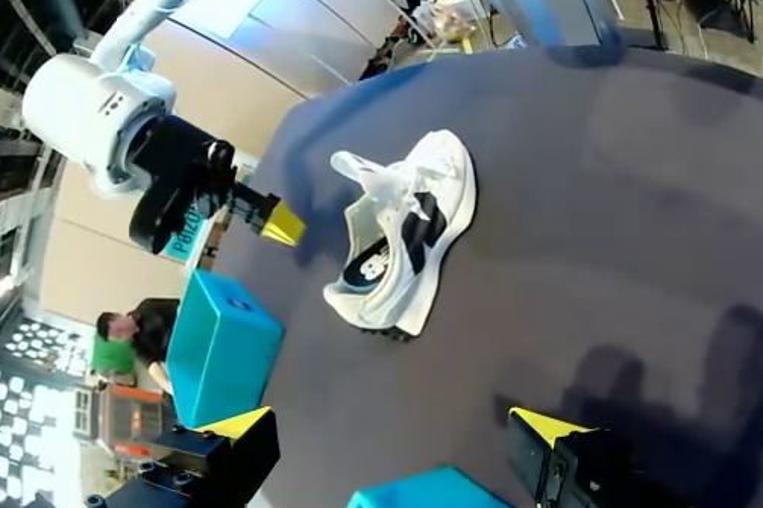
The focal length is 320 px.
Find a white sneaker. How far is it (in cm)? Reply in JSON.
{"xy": [417, 205], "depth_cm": 35.9}
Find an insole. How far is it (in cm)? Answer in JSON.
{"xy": [363, 273], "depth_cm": 37.2}
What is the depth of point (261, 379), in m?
0.593
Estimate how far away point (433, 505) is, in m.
0.234
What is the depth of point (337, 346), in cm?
49.3
